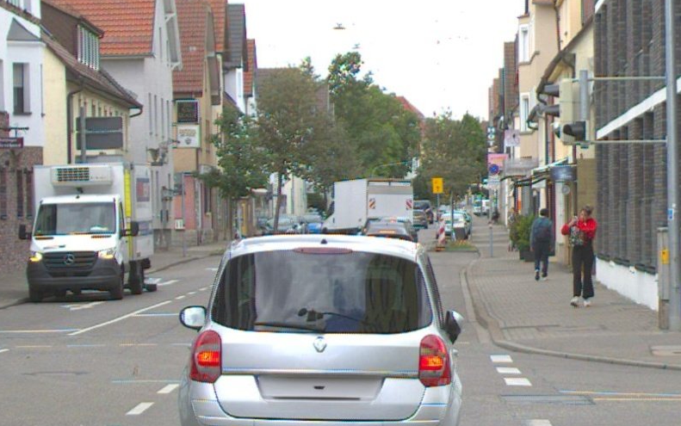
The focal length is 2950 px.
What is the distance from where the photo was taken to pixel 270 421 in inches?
654

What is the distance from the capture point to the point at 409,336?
1678cm

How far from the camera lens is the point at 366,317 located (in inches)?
656

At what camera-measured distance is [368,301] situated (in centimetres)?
1675

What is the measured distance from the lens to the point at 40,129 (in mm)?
78195

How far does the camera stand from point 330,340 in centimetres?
1663

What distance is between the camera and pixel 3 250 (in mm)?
73635

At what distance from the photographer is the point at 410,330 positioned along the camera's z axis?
55.0ft
